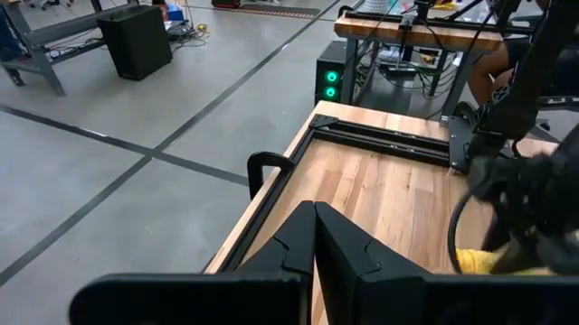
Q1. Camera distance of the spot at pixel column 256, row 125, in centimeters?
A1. 227cm from the camera.

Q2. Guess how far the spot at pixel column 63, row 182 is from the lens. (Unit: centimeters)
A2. 182cm.

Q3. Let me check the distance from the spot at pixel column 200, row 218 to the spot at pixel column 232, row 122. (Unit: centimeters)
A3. I'd say 97cm.

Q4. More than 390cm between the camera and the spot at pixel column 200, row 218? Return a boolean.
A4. false

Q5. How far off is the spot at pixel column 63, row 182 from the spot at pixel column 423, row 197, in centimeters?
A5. That's roughly 210cm.

